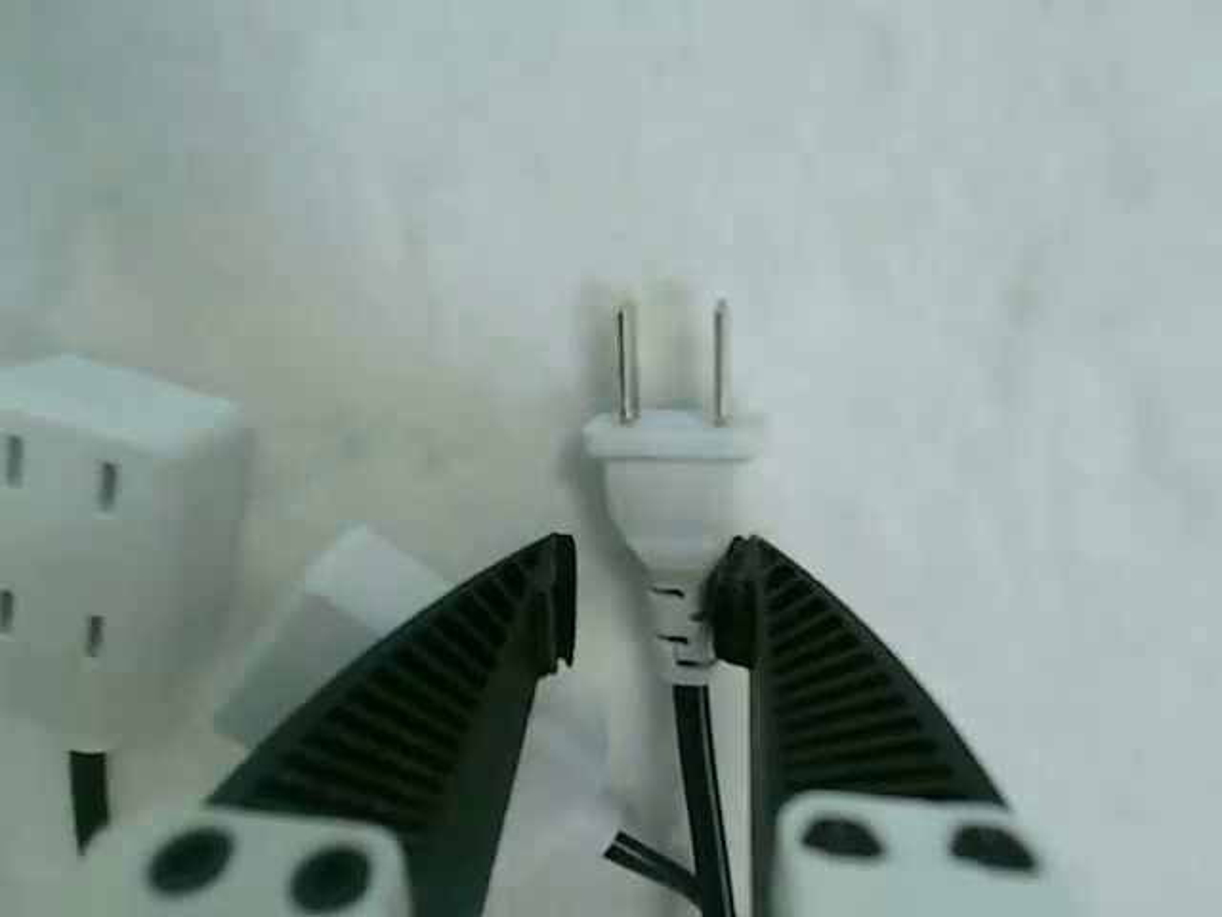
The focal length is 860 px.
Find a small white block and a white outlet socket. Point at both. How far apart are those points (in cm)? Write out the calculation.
Small white block: at (316, 621), depth: about 13.2 cm
White outlet socket: at (94, 524), depth: about 12.5 cm
Offset in the image plane: about 3.3 cm
Depth offset = 13.2 - 12.5 = 0.7 cm
Distance = sqrt(offset in the image plane^2 + depth offset^2) = sqrt(3.3^2 + 0.7^2) = 3.4 cm
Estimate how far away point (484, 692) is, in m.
0.099
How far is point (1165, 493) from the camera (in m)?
0.123
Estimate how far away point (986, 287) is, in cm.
11.8
